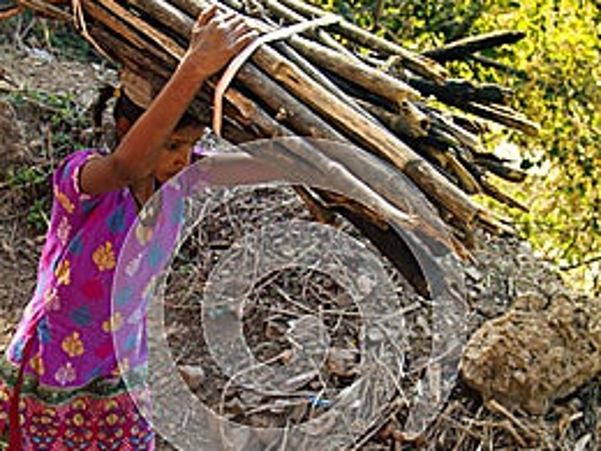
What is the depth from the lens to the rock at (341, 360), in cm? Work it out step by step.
Edge pixels: (324, 364), (358, 364)
Physical size across the line of sight ~ 8.7 cm
Size in the image = 358 - 324 = 34 px
Focal length ~ 1210 px
Depth = focal length * physical size / size in the image = 1210 * 8.7 / 34 = 309.6 cm
